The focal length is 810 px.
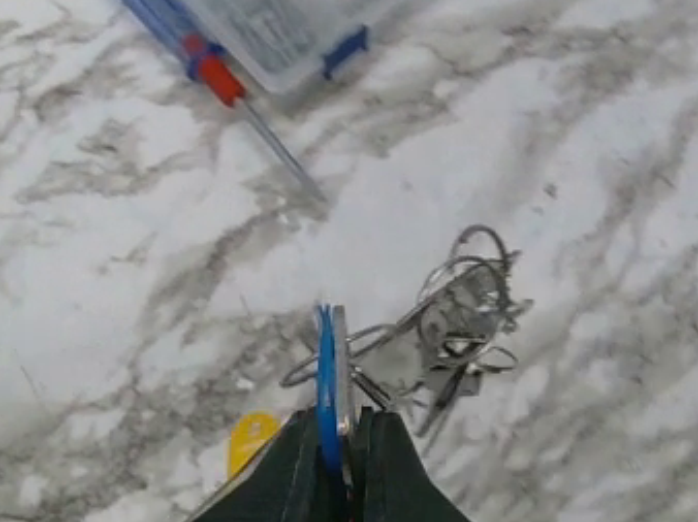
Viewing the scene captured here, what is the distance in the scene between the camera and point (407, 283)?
0.41 meters

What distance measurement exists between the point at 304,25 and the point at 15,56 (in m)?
0.16

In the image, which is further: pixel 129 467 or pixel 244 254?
pixel 244 254

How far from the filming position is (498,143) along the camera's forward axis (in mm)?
429

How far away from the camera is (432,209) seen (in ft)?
1.38

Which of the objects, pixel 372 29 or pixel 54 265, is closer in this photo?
pixel 54 265

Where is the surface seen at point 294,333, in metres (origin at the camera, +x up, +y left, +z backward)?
(-0.036, 0.027, -0.403)

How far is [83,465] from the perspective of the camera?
1.272 feet

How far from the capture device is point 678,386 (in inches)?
15.47

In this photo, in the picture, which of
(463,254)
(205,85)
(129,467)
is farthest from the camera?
(205,85)

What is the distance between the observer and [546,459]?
38.5 centimetres

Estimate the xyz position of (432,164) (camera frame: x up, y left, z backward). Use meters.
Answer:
(0.050, -0.044, -0.427)

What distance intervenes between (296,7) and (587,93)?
160 mm

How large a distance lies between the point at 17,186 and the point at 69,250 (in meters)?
0.04

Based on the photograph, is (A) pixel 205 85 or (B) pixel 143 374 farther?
(A) pixel 205 85

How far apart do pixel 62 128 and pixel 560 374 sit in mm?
286

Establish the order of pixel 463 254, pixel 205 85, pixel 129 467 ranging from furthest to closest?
pixel 205 85
pixel 463 254
pixel 129 467

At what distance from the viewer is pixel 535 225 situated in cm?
41.7

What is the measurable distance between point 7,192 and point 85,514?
0.554ft

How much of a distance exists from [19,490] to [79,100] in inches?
7.95

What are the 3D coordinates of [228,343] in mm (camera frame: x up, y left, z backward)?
(-41, 59, -403)

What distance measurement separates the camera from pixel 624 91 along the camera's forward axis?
1.432ft

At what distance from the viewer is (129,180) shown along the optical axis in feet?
1.40
